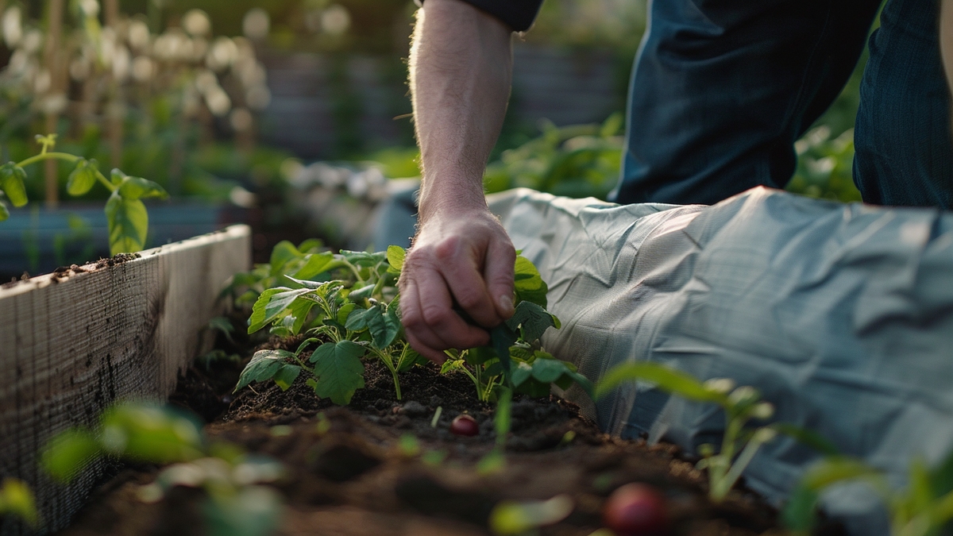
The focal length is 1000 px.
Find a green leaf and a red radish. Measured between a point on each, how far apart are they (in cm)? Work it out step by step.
Green leaf: at (661, 380), depth ~ 56.9 cm
Red radish: at (637, 511), depth ~ 52.6 cm
Gap in the image plane ~ 6.7 cm
Depth gap = 56.9 - 52.6 = 4.3 cm
Distance = sqrt(gap in the image plane**2 + depth gap**2) = sqrt(6.7**2 + 4.3**2) = 8.0 cm
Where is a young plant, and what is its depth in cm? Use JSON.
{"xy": [734, 420], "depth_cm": 60.2}
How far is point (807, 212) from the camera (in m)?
0.69
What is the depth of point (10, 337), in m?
0.68
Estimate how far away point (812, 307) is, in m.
0.64
